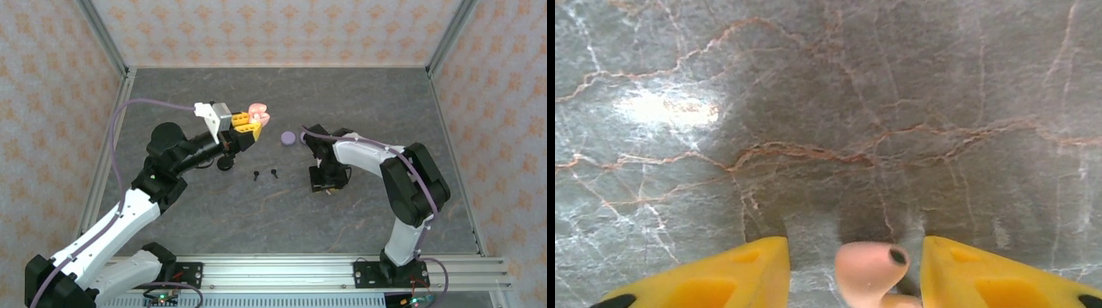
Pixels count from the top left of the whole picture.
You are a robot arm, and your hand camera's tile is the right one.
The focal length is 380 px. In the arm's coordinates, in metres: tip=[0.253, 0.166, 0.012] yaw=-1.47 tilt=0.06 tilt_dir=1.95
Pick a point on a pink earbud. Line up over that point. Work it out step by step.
Pink earbud: at (874, 279)
Where the gripper would land: (855, 253)
Gap right in the picture ~ 0.005 m
Gap up in the picture ~ 0.006 m (measured in the arm's xy plane; from this camera angle, the point appears below the landing spot)
Picture right, in the arm's axes = (cos(yaw), sin(yaw)) = (cos(-1.47), sin(-1.47)) = (0.101, -0.995)
Picture up, in the arm's axes = (-sin(yaw), cos(yaw)) = (0.995, 0.101)
Move = gap right * picture right + gap up * picture up = 0.005 * (0.101, -0.995) + 0.006 * (0.995, 0.101) = (0.006, -0.004) m
New position = tip + move = (0.253, 0.166) + (0.006, -0.004) = (0.259, 0.162) m
Length of the move = sqrt(0.006**2 + (-0.004)**2) = 0.007 m
Lined up before the move (within 0.02 m)? 0.007 < 0.02, so yes
